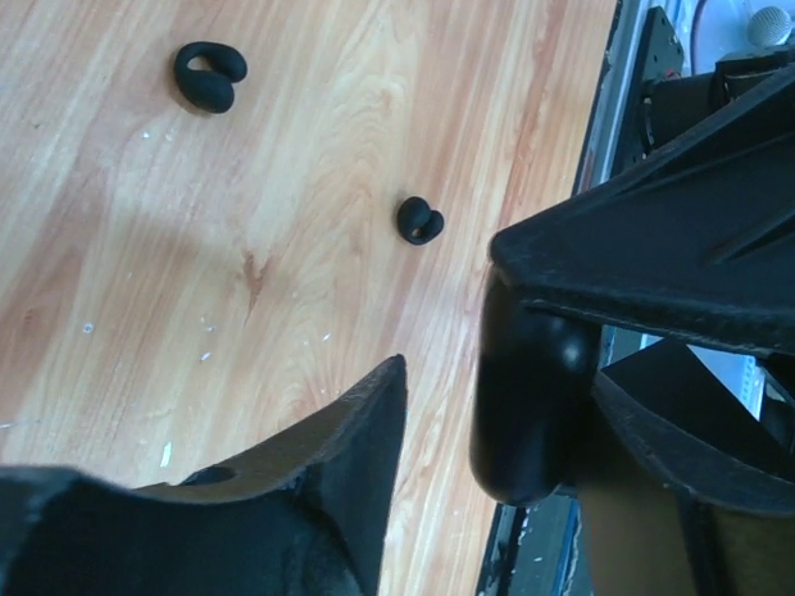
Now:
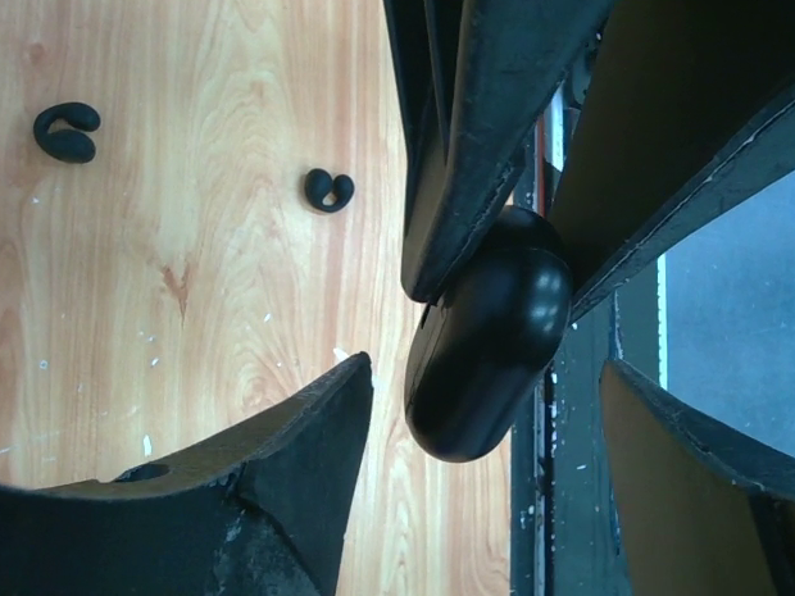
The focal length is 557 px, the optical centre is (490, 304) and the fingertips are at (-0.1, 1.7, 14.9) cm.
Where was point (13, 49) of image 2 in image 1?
out of view
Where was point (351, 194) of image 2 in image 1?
[438, 232]
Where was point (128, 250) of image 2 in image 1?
[220, 222]
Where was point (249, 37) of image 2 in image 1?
[393, 46]
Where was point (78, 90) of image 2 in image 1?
[228, 34]
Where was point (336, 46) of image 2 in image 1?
[459, 86]
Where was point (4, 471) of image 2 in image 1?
out of view
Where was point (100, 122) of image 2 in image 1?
[246, 74]
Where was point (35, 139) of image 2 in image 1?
[172, 68]
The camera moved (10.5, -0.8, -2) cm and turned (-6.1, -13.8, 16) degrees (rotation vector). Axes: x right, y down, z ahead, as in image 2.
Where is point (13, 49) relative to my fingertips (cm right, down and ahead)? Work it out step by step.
In image 1: out of view, so can't triangulate
Depth: about 23.1 cm
Right of the camera: about -20.1 cm
Down from the camera: about -10.7 cm
Offset = (right, down, depth) - fingertips = (-20.1, -10.7, 23.1) - (-0.1, 1.7, 14.9) = (-20.0, -12.4, 8.2) cm
Is that point where the fingertips would close? no
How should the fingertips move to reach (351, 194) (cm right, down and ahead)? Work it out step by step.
In image 1: (438, 232)
Lens distortion: small
Without the rotation = (438, 232) rotated by (6.1, 13.8, -16) degrees = (545, 170)
Parallax in x = 545 - 351 = 194 px
Pixels from centre = 545 - 490 = 55 px
Depth = (focal length * move right - pixels from centre * move ahead) / parallax = (557 * 10.5 - 55 * (-2)) / 194 = (5848.5 - (-110)) / 194 = 5958.5 / 194 = 30.7 cm
Right of the camera = (x - centre x) * depth / focal length = (351 - 490) * 30.7 / 557 = -7.7 cm
Down from the camera = (y - centre y) * depth / focal length = (194 - 304) * 30.7 / 557 = -6.1 cm
Offset = (right, down, depth) - fingertips = (-7.7, -6.1, 30.7) - (-0.1, 1.7, 14.9) = (-7.6, -7.8, 15.8) cm
Is that point where the fingertips would close? no
